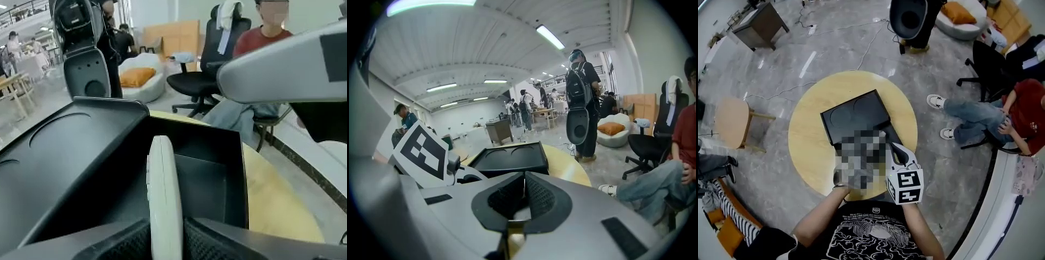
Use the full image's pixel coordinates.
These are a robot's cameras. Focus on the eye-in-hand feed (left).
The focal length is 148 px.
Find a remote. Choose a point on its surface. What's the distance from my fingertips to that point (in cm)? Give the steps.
Where the fingertips would meet: pixel (176, 216), depth ≈ 11.0 cm
Remote: pixel (165, 186), depth ≈ 9.6 cm
Forward = object depth − fingertip depth = 9.6 − 11.0 = -1.4 cm
Right of the fingertips ≈ -0.9 cm
Down from the fingertips ≈ -2.7 cm
Distance = √(forward² + right² + down²) = √((-1.4)² + (-0.9)² + (-2.7)²) = 3.2 cm
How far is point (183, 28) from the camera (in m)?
1.85
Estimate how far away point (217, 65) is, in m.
1.03
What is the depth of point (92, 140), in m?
0.15
